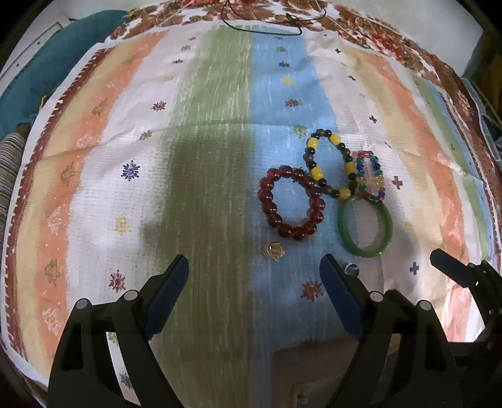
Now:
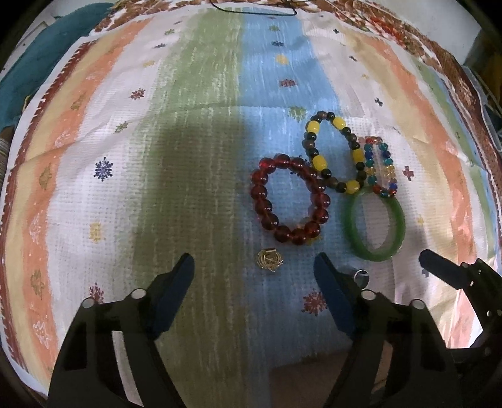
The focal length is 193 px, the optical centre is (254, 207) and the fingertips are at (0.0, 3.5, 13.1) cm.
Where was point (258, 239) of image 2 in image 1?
[265, 234]
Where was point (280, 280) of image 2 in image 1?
[283, 269]
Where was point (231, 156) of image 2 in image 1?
[243, 166]
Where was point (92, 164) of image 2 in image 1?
[119, 166]
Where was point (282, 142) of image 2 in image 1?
[286, 155]
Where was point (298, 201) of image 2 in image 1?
[298, 204]
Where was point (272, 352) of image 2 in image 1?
[275, 335]
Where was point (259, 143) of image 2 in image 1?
[267, 156]
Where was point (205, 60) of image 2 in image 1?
[220, 79]
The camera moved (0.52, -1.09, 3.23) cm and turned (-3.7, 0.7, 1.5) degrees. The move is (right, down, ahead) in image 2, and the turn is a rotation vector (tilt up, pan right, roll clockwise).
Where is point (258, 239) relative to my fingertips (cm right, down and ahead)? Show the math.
Same point in image 1: (265, 234)
Lens distortion: small
Without the rotation = (265, 234) rotated by (3.7, -0.7, -1.5) degrees = (263, 221)
Parallax in y = 221 - 239 = -18 px
Pixels from centre = 221 - 207 = 14 px
Depth = (focal length * move down - pixels from centre * move ahead) / parallax = (193 * (-1.09) - 14 * 3.23) / (-18) = (-210.37 - 45.22) / (-18) = -255.59 / (-18) = 14.2 cm
Right of the camera = (x - centre x) * depth / focal length = (258 - 254) * 14.2 / 193 = 0.3 cm
Down from the camera = (y - centre y) * depth / focal length = (239 - 207) * 14.2 / 193 = 2.4 cm
Offset = (right, down, depth) - fingertips = (0.3, 2.4, 14.2) - (0.0, 3.5, 13.1) = (0.3, -1.1, 1.1) cm
Would the fingertips close on that exact spot? maybe
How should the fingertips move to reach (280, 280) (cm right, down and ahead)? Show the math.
Same point in image 1: (283, 269)
Lens distortion: small
Without the rotation = (283, 269) rotated by (3.7, -0.7, -1.5) degrees = (282, 255)
Parallax in y = 255 - 280 = -25 px
Pixels from centre = 255 - 207 = 48 px
Depth = (focal length * move down - pixels from centre * move ahead) / parallax = (193 * (-1.09) - 48 * 3.23) / (-25) = (-210.37 - 155.04) / (-25) = -365.41 / (-25) = 14.6 cm
Right of the camera ~ 2.1 cm
Down from the camera ~ 5.9 cm
Offset = (right, down, depth) - fingertips = (2.1, 5.9, 14.6) - (0.0, 3.5, 13.1) = (2.1, 2.4, 1.5) cm
Would the fingertips close on that exact spot? no
